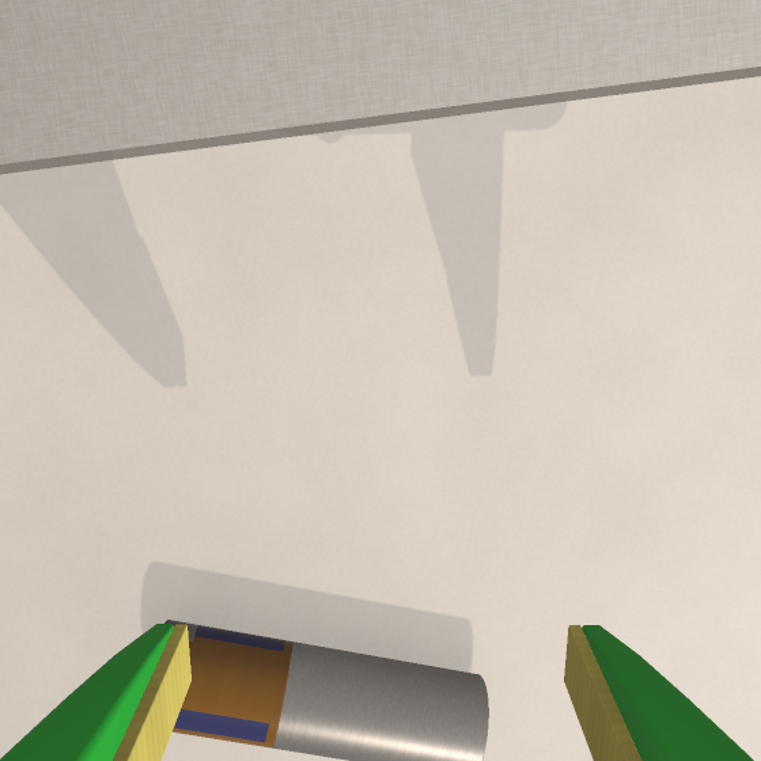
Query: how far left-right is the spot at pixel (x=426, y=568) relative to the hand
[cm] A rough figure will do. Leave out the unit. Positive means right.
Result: 1
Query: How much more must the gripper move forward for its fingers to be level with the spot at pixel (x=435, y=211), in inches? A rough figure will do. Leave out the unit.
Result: 2
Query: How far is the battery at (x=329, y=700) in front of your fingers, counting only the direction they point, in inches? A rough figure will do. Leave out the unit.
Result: 1
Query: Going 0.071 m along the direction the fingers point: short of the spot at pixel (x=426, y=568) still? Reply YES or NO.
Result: NO.
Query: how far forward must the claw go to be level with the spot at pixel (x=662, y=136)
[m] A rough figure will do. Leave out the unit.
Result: 0.05
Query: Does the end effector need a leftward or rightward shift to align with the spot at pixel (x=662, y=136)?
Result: right
